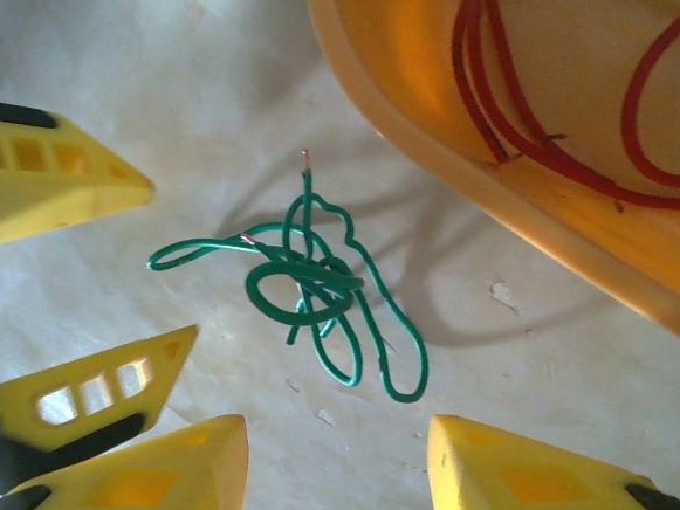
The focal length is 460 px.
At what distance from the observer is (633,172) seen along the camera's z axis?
129 mm

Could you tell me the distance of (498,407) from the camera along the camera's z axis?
15.5 cm

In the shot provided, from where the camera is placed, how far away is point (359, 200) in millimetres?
159

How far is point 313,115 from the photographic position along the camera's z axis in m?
0.160

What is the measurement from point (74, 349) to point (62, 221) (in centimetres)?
8.3

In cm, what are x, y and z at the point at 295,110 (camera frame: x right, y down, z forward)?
(-1.6, -5.0, 16.1)

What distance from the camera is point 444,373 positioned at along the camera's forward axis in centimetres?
15.9

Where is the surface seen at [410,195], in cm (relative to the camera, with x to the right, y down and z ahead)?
(2.3, -2.0, 15.4)

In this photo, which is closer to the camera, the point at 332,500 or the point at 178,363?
the point at 178,363

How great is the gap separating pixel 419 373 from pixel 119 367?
97mm

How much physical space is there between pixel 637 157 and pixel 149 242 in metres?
0.172

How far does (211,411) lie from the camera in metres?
0.192

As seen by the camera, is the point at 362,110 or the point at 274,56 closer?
the point at 362,110

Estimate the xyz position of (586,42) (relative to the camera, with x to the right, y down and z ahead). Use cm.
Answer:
(6.9, -5.9, 12.9)

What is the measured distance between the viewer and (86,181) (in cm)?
14.1

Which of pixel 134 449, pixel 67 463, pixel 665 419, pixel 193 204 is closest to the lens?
pixel 134 449

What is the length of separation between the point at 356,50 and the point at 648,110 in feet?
0.297

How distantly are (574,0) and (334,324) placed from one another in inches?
4.87

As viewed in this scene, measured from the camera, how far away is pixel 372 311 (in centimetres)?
16.4

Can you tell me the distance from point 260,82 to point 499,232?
97 mm

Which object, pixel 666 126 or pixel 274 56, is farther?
pixel 274 56

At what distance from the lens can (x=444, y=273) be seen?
0.154 metres

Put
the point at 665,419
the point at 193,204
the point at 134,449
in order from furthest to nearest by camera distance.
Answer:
1. the point at 193,204
2. the point at 665,419
3. the point at 134,449
